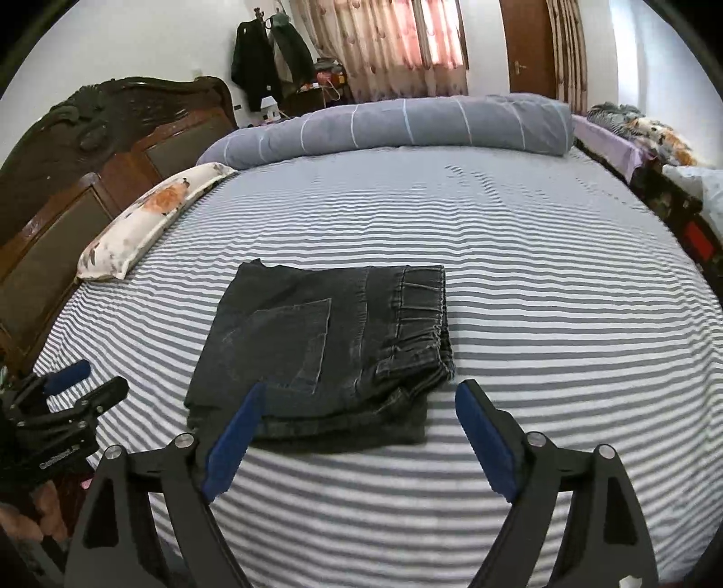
Not the pixel distance, the real one: how far is the point at [362, 73] from the point at [398, 360]?
(1) 346.5 cm
(2) 632.1 cm
1
What is the direct line distance between the point at [384, 362] and the point at [548, 215]?
(1) 13.1 cm
(2) 46.5 cm
(3) 87.7 cm
(4) 24.6 cm
2
Camera-to-point at [209, 139] range?
(1) 27.5 cm
(2) 125.3 cm
(3) 75.5 cm
(4) 45.6 cm
2
Out of the point at [433, 393] and the point at [362, 73], which one is the farther away?
(1) the point at [362, 73]
(2) the point at [433, 393]
1
What's the camera's distance to the point at [548, 215]?
(1) 14.7 cm
(2) 30.6 cm
(3) 21.3 cm
(4) 44.2 cm
4
How distant is the point at [209, 139] from the point at [433, 393]?
(1) 319.6 cm
(2) 175.2 cm
2
Report the depth value at the point at [511, 262].
(1) 36.4 cm
(2) 16.6 cm
(3) 7.5 cm
1
Has the point at [384, 362] got more than 10 cm of space between it and the camera?
(1) Yes
(2) No
1
